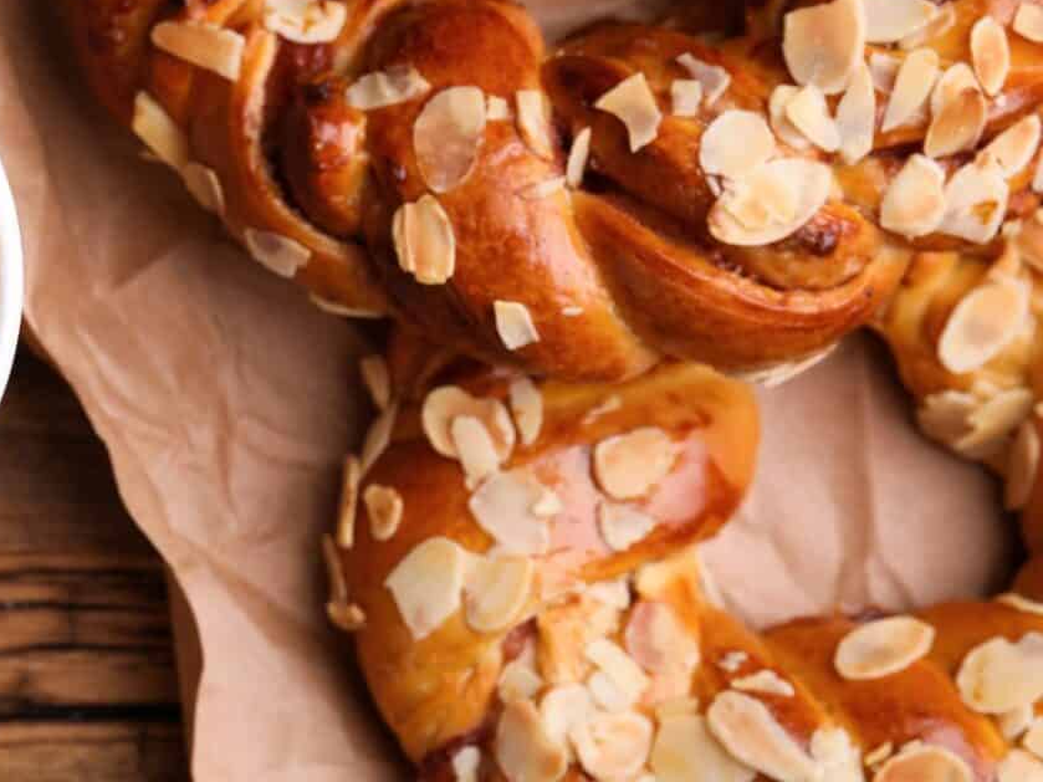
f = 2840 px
> How far should the jaws open to grab the almond flake at (770, 202)? I need it in cm. Round it. Answer in JSON.
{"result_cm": 1}
> longest dimension the almond flake at (770, 202)
I need it in cm. Round it. Answer in JSON.
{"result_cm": 2}
